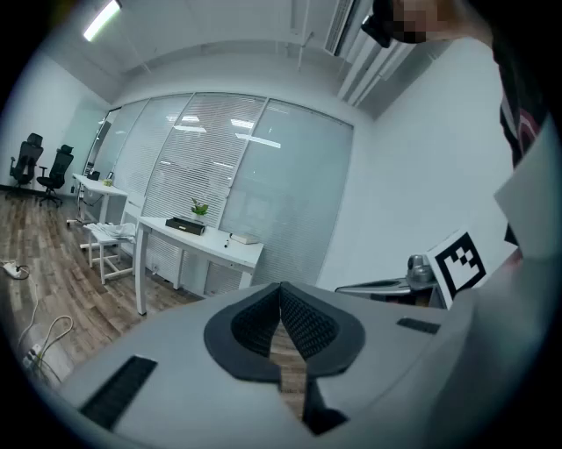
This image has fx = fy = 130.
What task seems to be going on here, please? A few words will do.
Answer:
Possibly setting up or testing a gripper
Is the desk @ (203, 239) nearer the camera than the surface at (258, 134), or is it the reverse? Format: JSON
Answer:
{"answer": "desk @ (203, 239)"}
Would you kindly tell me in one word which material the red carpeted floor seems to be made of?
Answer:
Wood
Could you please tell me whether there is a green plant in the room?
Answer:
Yes, there is a small green plant.
